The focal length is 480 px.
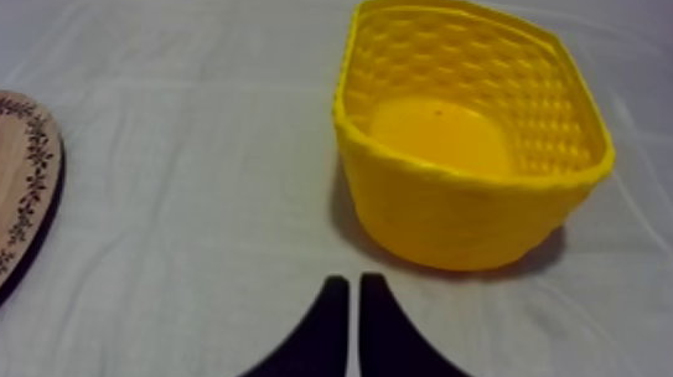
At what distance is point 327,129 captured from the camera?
40.7 centimetres

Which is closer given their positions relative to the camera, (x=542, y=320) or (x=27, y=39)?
(x=542, y=320)

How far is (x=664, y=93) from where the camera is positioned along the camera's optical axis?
538 millimetres

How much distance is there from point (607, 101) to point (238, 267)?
1.496ft

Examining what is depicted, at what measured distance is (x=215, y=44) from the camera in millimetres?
486

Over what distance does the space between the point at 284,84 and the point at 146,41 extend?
176 mm

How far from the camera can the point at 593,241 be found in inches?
13.71

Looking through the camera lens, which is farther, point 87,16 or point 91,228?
point 87,16

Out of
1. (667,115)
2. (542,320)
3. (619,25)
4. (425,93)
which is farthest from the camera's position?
(619,25)

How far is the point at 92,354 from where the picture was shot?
249 millimetres

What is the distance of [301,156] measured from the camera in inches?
15.03

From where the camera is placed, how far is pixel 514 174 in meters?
0.386

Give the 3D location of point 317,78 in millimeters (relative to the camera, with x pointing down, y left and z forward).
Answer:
(-105, 18, 456)

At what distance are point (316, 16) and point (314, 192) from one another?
27.8cm

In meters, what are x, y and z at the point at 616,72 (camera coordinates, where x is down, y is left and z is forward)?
(-0.155, -0.372, 0.551)

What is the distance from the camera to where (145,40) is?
48.5cm

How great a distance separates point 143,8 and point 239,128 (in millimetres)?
273
